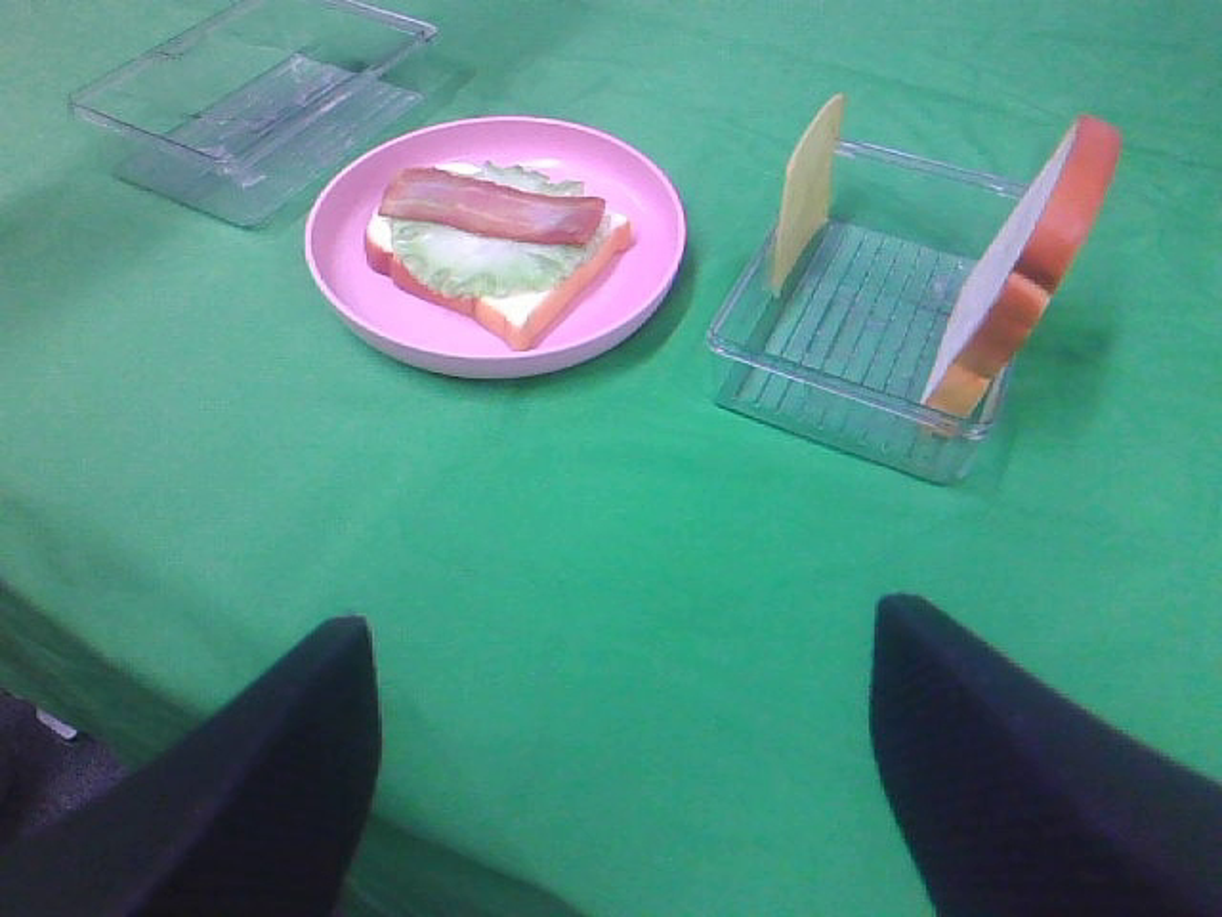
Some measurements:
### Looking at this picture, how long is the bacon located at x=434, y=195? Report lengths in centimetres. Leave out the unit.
12.0

